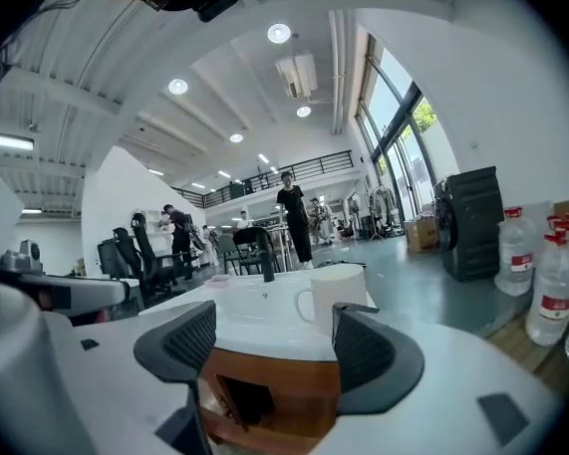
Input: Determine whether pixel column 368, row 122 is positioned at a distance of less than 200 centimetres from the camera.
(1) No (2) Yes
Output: (1) No
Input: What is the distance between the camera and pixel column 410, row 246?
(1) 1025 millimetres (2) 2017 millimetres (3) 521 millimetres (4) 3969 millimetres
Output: (2) 2017 millimetres
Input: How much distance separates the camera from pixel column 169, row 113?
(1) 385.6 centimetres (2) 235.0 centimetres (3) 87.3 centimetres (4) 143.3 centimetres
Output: (1) 385.6 centimetres
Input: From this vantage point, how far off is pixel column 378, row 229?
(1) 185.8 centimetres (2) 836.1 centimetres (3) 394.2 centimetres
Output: (3) 394.2 centimetres
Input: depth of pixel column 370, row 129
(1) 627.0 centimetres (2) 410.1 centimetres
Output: (2) 410.1 centimetres
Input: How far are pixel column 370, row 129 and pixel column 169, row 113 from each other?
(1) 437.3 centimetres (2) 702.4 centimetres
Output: (2) 702.4 centimetres
